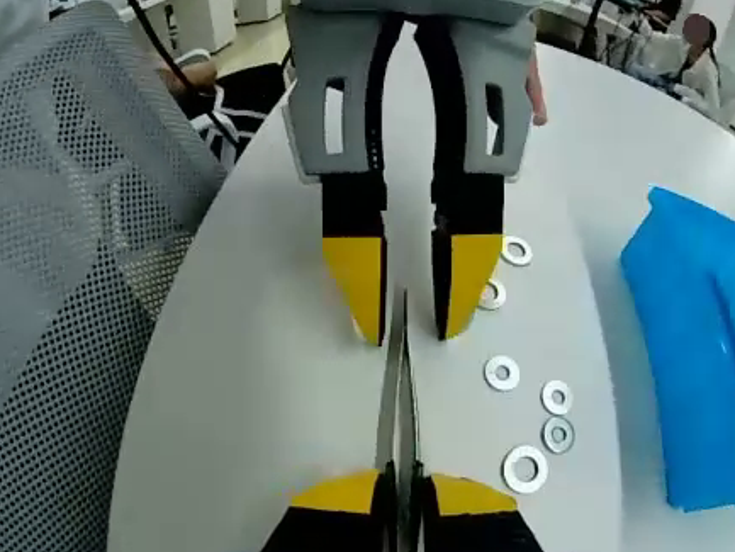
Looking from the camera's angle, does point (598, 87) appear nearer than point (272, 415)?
No

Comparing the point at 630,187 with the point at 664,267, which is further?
the point at 630,187

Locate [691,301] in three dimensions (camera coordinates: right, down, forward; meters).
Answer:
(0.146, 0.007, 0.114)

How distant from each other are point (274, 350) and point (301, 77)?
0.11 metres

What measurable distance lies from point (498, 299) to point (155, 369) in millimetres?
163

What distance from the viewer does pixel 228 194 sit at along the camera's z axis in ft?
0.68

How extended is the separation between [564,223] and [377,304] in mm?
141

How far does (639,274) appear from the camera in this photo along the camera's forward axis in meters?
0.16

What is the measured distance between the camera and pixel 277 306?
15.9cm

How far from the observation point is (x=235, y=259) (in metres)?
0.18

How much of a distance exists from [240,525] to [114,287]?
13.7 centimetres

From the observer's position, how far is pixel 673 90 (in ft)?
4.27

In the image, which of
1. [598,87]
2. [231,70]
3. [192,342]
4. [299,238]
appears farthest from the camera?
[231,70]

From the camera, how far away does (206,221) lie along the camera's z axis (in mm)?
192

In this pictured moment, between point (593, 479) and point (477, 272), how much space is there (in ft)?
0.33

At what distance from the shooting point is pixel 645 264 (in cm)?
15.3

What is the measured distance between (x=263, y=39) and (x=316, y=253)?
338.0 centimetres

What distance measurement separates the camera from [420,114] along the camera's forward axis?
26.7 centimetres

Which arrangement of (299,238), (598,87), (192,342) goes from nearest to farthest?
1. (192,342)
2. (299,238)
3. (598,87)

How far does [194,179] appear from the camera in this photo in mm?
203

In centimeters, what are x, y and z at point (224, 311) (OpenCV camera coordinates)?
(-6.6, 1.5, 15.7)

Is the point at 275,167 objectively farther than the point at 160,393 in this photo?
Yes

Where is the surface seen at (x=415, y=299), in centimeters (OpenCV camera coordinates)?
(2.1, 1.1, 16.2)
